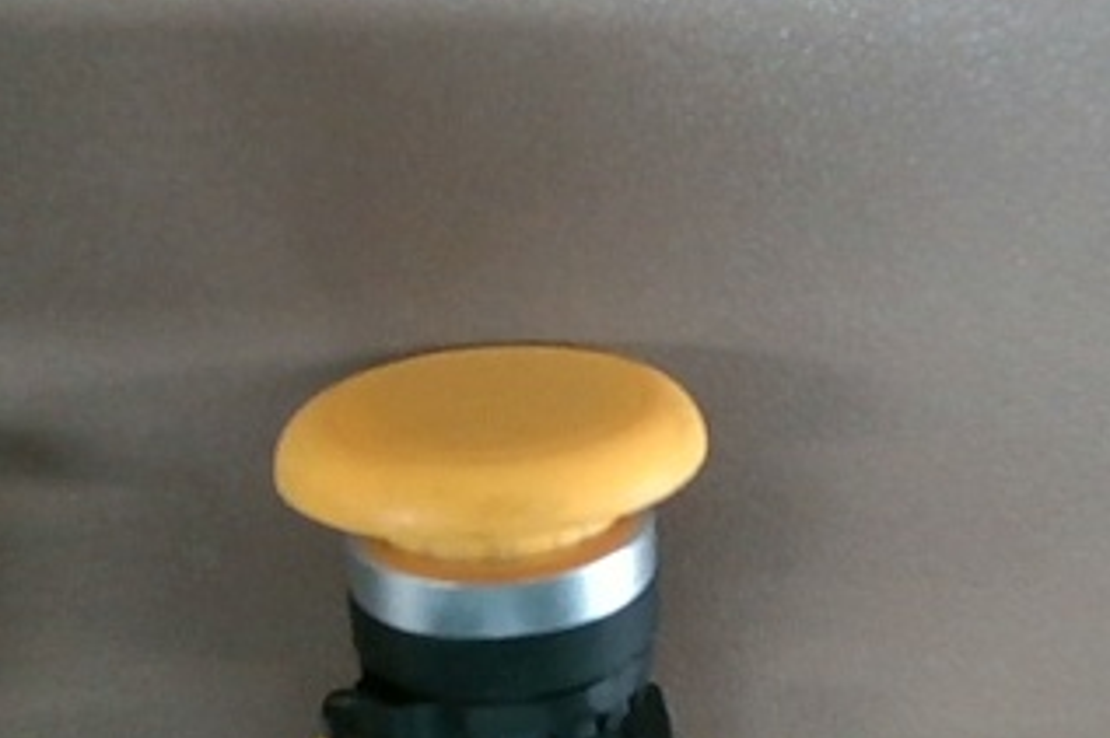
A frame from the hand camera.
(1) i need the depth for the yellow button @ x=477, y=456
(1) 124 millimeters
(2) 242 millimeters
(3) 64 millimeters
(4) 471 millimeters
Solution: 1
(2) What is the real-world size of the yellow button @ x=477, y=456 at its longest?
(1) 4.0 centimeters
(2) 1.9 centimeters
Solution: 1
